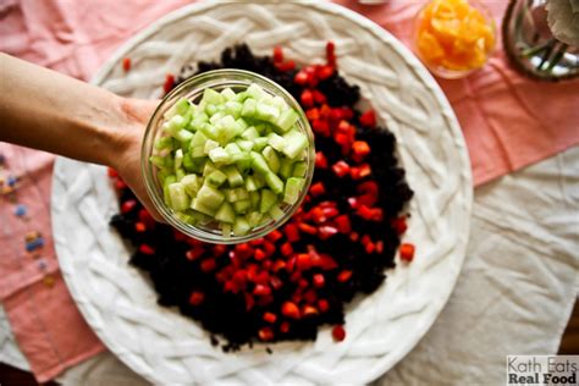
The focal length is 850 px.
How far does the glass bowl @ (x=194, y=97) lie from the point of view of this shot? (in m) Tell me briefly. 0.584 m.
Estimate the depth separation of pixel (x=242, y=50) relative to the clear glass bowl with cucumber @ (x=227, y=156). (in m) Tell me briefly. Pixel (x=242, y=50) is farther by 0.172 m.
i need the depth for pixel (x=150, y=271)
(in m) Tell me briefly. 0.687 m or so.
How far is pixel (x=331, y=55) from me, looking through this camera? (in m) Tell me briefly. 0.686 m or so.
What's the z-distance of pixel (x=49, y=304) from the camera? (in m) Tell me briefly. Approximately 0.709 m.
Compute the norm of the vector from the clear glass bowl with cucumber @ (x=227, y=156) to the glass bowl @ (x=194, y=97). (in m) Tell me briefly. Straight line: 0.088 m.
